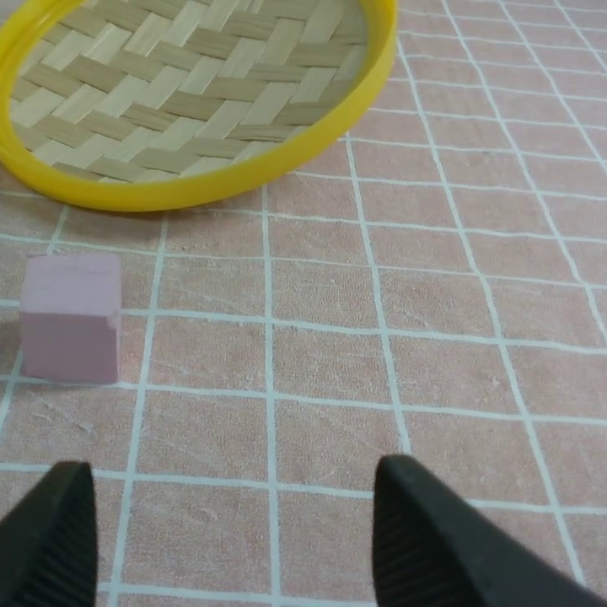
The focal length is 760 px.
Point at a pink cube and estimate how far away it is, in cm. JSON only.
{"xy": [72, 285], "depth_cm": 27.4}
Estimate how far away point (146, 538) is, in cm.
24.1
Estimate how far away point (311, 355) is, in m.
0.30
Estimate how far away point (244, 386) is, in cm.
29.0
